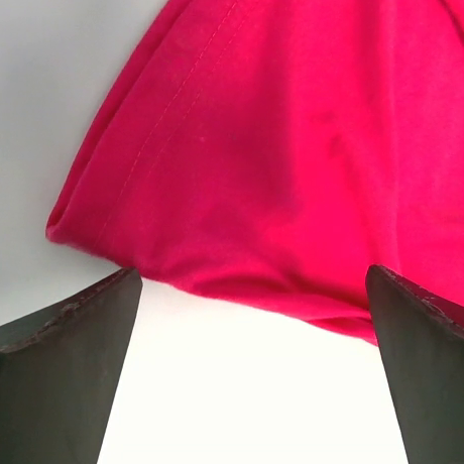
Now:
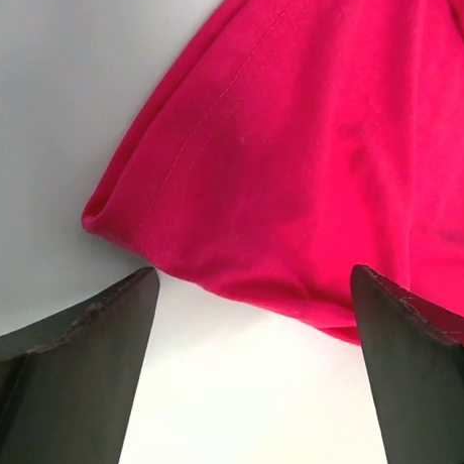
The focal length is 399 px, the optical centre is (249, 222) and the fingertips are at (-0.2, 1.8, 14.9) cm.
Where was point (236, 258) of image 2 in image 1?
[207, 257]
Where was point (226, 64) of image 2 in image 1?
[175, 64]
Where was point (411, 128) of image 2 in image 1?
[388, 110]
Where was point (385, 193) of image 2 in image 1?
[366, 179]
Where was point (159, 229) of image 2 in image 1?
[123, 234]
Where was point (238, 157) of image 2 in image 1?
[200, 157]
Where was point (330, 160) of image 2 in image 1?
[303, 151]
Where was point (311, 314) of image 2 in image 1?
[297, 307]
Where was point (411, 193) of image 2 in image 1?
[393, 178]
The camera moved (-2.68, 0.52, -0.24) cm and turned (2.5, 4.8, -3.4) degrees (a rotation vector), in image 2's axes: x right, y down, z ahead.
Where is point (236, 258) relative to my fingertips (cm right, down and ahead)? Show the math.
Same point in image 1: (207, 257)
Lens distortion: small
With the camera's turn undone = (207, 257) rotated by (-2.5, -4.8, 3.4) degrees = (170, 272)
Disparity in x = 170 - 236 = -66 px
Pixels from centre = 170 - 249 = -79 px
Depth = (focal length × move right - pixels from centre × move ahead) / disparity = (399 × (-2.68) - (-79) × (-0.24)) / (-66) = (-1069.32 - 18.96) / (-66) = -1088.28 / (-66) = 16.5 cm
Right of the camera = (x - centre x) × depth / focal length = (236 - 249) × 16.5 / 399 = -0.5 cm
Down from the camera = (y - centre y) × depth / focal length = (258 - 222) × 16.5 / 399 = 1.5 cm
Offset = (right, down, depth) - fingertips = (-0.5, 1.5, 16.5) - (-0.2, 1.8, 14.9) = (-0.3, -0.3, 1.6) cm
Would the fingertips close on that exact spot? maybe
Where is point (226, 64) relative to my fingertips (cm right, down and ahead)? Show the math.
Same point in image 1: (175, 64)
Lens distortion: small
With the camera's turn undone = (175, 64) rotated by (-2.5, -4.8, 3.4) degrees = (150, 76)
Disparity in x = 150 - 226 = -76 px
Pixels from centre = 150 - 249 = -99 px
Depth = (focal length × move right - pixels from centre × move ahead) / disparity = (399 × (-2.68) - (-99) × (-0.24)) / (-76) = (-1069.32 - 23.76) / (-76) = -1093.08 / (-76) = 14.4 cm
Right of the camera = (x - centre x) × depth / focal length = (226 - 249) × 14.4 / 399 = -0.8 cm
Down from the camera = (y - centre y) × depth / focal length = (64 - 222) × 14.4 / 399 = -5.7 cm
Offset = (right, down, depth) - fingertips = (-0.8, -5.7, 14.4) - (-0.2, 1.8, 14.9) = (-0.6, -7.5, -0.5) cm
Would the fingertips close on that exact spot? no
